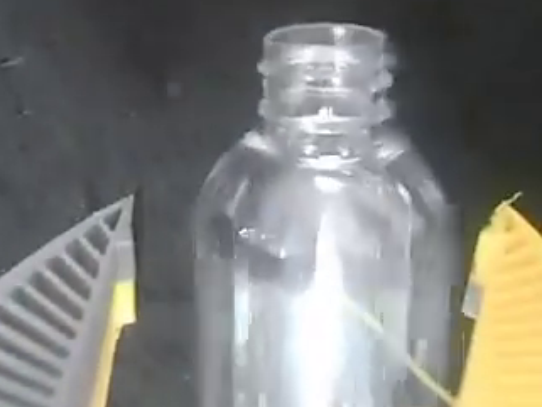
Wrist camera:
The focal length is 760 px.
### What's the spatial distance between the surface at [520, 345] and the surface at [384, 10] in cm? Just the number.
7.4

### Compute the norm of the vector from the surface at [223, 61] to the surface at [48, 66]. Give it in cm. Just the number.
3.6

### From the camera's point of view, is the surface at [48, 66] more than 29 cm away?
Nope.

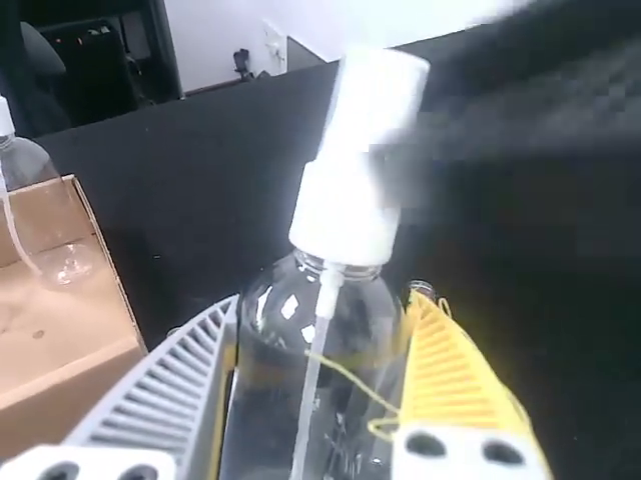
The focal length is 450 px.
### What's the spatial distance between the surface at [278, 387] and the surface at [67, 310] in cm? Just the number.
28.0

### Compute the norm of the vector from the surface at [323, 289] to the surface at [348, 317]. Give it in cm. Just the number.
0.9

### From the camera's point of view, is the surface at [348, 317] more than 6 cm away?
Yep.

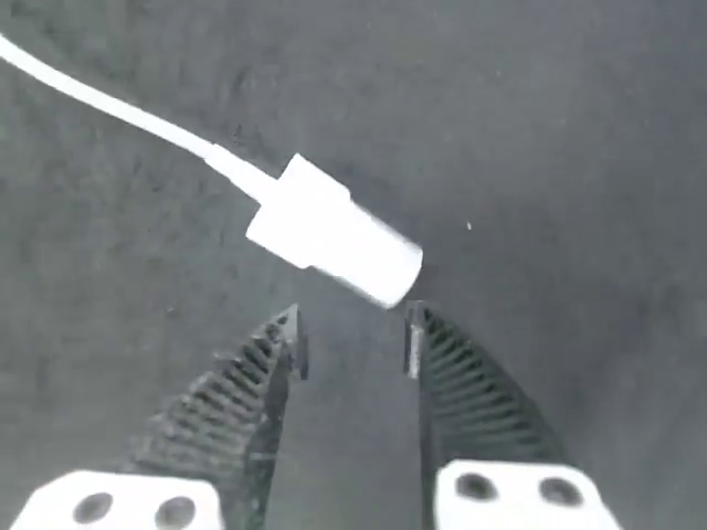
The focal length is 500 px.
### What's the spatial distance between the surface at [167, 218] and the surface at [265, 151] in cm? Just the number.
3.3

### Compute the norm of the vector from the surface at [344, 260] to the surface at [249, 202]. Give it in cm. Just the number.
3.0

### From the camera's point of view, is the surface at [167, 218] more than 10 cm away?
Yep.

